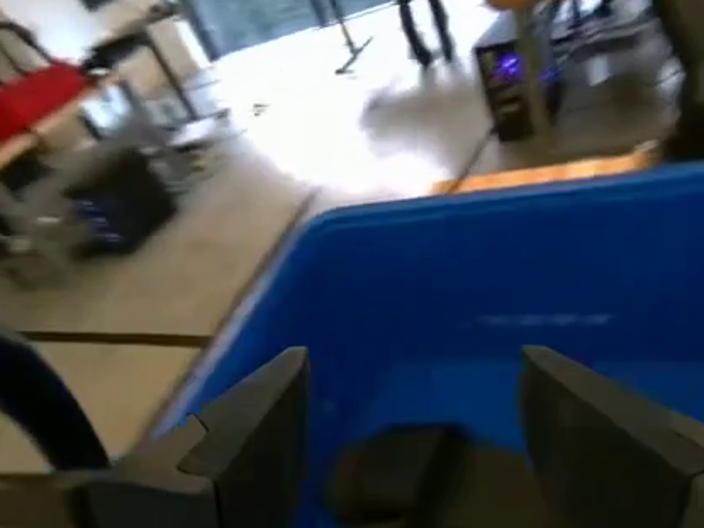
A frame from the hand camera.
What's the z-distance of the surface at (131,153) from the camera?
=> The camera is 11.0 feet from the surface at (131,153).
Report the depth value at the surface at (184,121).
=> 15.8 feet, roughly.
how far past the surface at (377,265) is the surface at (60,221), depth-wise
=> 9.4 feet behind.
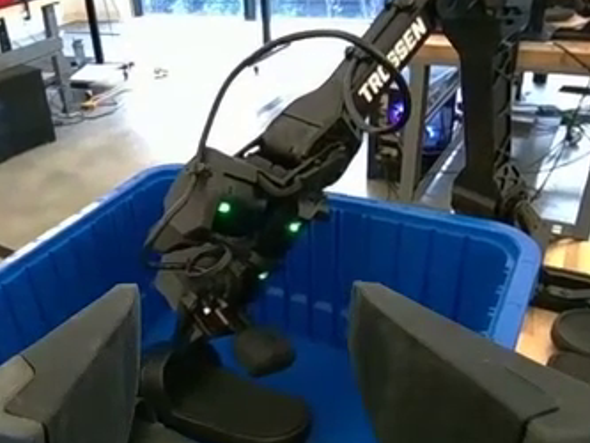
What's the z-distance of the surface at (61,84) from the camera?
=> The camera is 12.3 feet from the surface at (61,84).
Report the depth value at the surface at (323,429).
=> 2.0 feet, roughly.
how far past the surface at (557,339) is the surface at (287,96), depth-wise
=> 10.9 feet behind.
